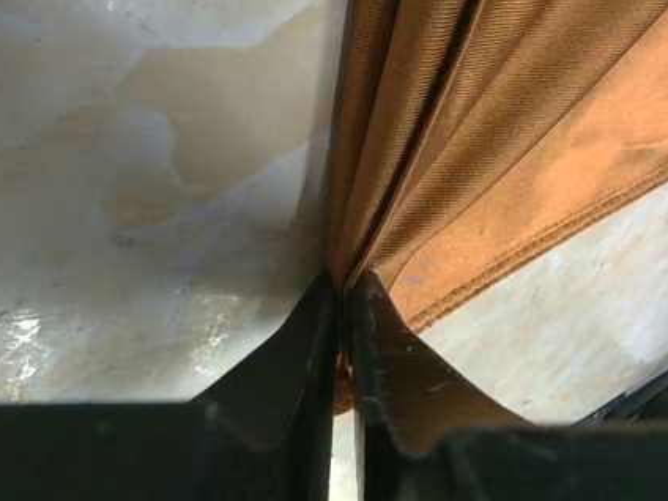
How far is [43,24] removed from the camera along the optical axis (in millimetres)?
76

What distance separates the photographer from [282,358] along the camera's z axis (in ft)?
0.32

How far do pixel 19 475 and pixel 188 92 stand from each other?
0.232ft

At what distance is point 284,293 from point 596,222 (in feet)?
0.43

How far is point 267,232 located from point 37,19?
60 millimetres

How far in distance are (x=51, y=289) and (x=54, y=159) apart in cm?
2.3

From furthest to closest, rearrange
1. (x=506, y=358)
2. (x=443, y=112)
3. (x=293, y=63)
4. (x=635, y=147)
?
(x=506, y=358), (x=635, y=147), (x=443, y=112), (x=293, y=63)

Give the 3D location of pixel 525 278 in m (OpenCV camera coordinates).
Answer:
(0.064, 0.009, 0.229)

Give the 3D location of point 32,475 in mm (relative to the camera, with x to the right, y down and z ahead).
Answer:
(-14, 10, 32)

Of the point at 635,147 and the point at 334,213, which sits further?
the point at 635,147

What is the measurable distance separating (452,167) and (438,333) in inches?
3.23

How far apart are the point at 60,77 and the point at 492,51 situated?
3.08 inches

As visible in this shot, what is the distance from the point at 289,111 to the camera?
0.360ft

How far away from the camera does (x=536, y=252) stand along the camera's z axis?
20.9cm

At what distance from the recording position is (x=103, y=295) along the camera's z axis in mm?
111

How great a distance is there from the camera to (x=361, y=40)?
0.11 m

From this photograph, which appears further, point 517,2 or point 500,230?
point 500,230

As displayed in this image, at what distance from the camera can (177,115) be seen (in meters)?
0.10

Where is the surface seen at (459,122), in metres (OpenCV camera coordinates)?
(0.025, -0.025, 0.133)

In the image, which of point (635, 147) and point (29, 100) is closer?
point (29, 100)

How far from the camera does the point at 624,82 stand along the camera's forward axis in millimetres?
176

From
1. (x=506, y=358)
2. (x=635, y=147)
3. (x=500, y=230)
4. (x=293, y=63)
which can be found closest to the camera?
(x=293, y=63)

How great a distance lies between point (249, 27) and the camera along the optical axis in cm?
9.4
